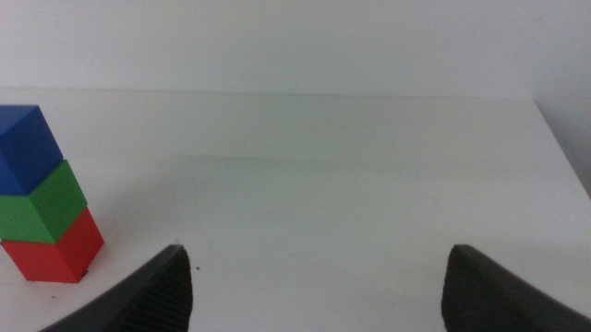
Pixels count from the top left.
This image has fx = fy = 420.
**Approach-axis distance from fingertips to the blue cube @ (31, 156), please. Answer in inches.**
7.5 inches

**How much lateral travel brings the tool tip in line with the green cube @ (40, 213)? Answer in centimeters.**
20.3 centimeters to the left

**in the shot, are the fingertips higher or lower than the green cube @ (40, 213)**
lower

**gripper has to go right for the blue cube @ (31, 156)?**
no

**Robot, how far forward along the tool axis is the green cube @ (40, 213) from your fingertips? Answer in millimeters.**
187 millimeters

